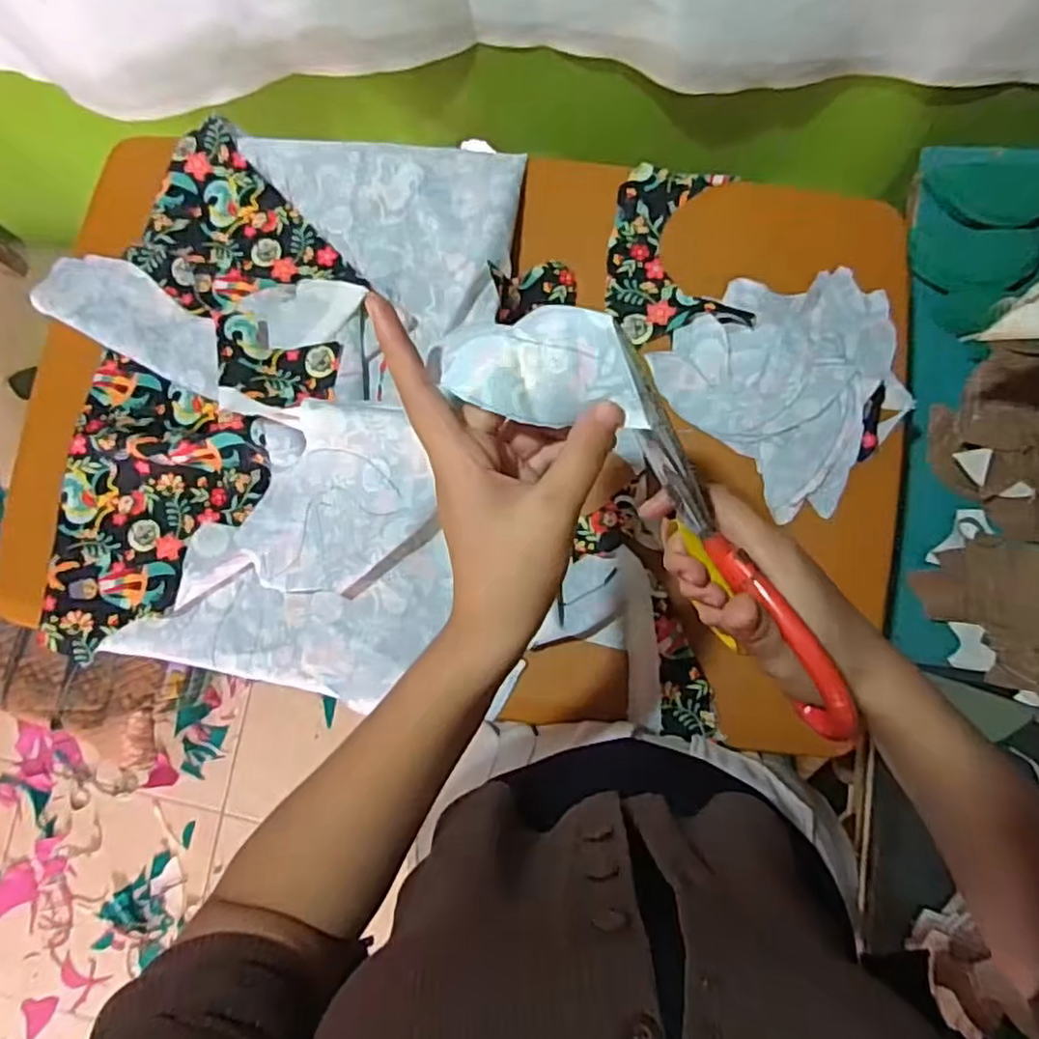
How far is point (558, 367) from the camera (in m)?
0.280
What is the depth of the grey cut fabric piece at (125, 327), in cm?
61.9
